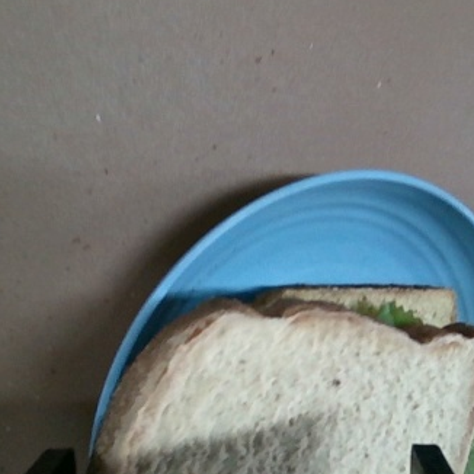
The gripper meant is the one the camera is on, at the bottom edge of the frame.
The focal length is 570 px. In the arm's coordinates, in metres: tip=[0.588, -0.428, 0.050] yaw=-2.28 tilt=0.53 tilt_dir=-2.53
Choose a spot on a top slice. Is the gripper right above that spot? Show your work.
Top slice: pixel (279, 458)
Spot straight below the gripper: (242, 454)
Error right in the image ≈ 0.013 m
Error up in the image ≈ -0.006 m
Image right, in the arm's axes = (cos(yaw), sin(yaw)) = (cos(-2.28), sin(-2.28)) = (-0.651, -0.759)
Image up, in the arm's axes = (-sin(yaw), cos(yaw)) = (0.759, -0.651)
Move = error right * image right + error up * image up = 0.013 * (-0.651, -0.759) + (-0.006) * (0.759, -0.651) = (-0.013, -0.006) m
Goal = tip + move = (0.588, -0.428) + (-0.013, -0.006) = (0.575, -0.434) m
Distance to move = sqrt((-0.013)^2 + (-0.006)^2) = 0.014 m
Lined up (within 0.02 m)? 0.014 < 0.02, so yes
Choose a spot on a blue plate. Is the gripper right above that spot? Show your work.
Blue plate: pixel (365, 231)
Spot straight below the gripper: (242, 454)
Error right in the image ≈ 0.080 m
Error up in the image ≈ 0.051 m
Image right, in the arm's axes = (cos(yaw), sin(yaw)) = (cos(-2.28), sin(-2.28)) = (-0.651, -0.759)
Image up, in the arm's axes = (-sin(yaw), cos(yaw)) = (0.759, -0.651)
Move = error right * image right + error up * image up = 0.080 * (-0.651, -0.759) + 0.051 * (0.759, -0.651) = (-0.013, -0.094) m
Goal = tip + move = (0.588, -0.428) + (-0.013, -0.094) = (0.575, -0.522) m
Distance to move = sqrt((-0.013)^2 + (-0.094)^2) = 0.095 m
Lined up (within 0.02 m)? 0.095 >= 0.02, so no
